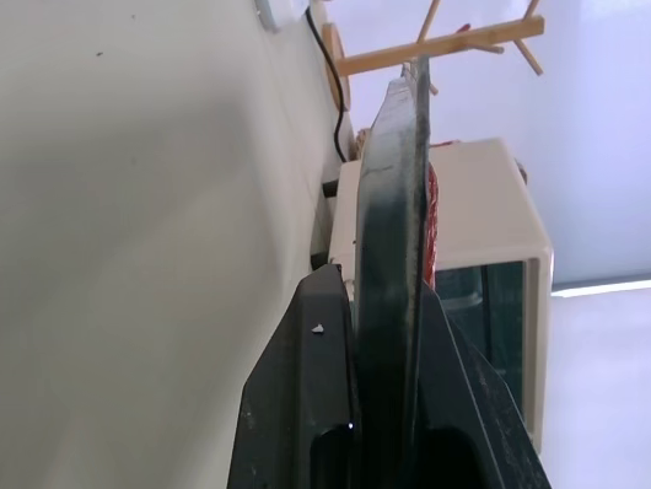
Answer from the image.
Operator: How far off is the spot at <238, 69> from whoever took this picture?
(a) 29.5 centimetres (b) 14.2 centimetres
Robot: (a) 29.5 centimetres
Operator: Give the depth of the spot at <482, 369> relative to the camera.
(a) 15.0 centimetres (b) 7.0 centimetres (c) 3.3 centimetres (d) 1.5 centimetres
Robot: (b) 7.0 centimetres
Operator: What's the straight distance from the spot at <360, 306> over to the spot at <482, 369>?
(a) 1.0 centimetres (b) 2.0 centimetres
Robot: (b) 2.0 centimetres
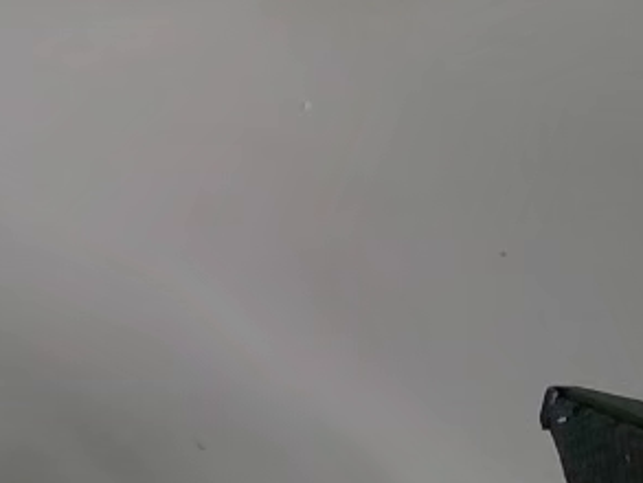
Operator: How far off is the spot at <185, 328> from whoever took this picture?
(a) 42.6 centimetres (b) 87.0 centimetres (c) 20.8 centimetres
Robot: (c) 20.8 centimetres
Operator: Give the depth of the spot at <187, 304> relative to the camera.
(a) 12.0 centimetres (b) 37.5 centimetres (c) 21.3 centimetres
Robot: (c) 21.3 centimetres
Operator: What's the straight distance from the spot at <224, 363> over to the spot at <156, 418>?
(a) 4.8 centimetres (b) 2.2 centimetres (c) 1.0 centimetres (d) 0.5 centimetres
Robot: (b) 2.2 centimetres
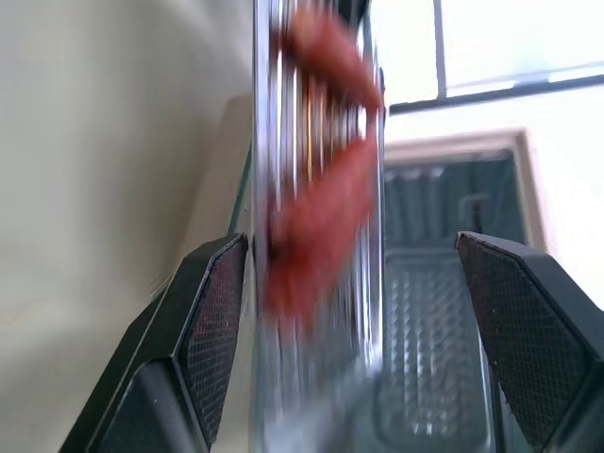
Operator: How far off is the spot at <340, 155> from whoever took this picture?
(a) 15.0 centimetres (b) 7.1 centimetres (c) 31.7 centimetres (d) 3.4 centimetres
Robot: (a) 15.0 centimetres
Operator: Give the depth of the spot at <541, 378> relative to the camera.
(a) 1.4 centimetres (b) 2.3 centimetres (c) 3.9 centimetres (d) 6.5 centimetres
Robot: (d) 6.5 centimetres
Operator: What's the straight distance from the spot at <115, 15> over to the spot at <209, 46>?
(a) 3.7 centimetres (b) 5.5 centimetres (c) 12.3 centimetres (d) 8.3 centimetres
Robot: (d) 8.3 centimetres
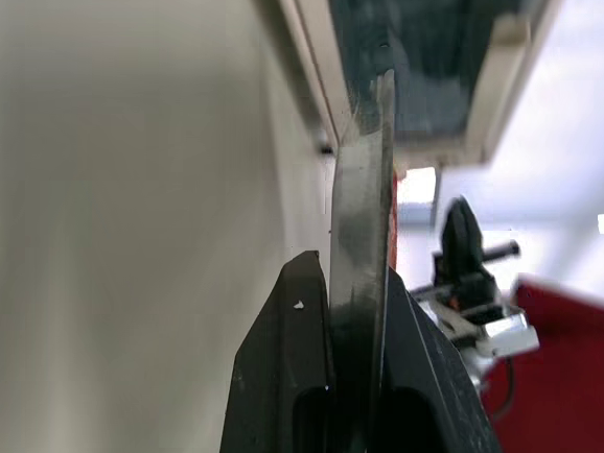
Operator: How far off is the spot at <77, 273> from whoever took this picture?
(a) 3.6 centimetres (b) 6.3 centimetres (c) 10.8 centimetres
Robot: (c) 10.8 centimetres
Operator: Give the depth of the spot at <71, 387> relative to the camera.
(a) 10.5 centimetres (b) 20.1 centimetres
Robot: (a) 10.5 centimetres
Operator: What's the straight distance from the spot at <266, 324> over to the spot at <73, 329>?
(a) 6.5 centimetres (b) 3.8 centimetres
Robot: (a) 6.5 centimetres
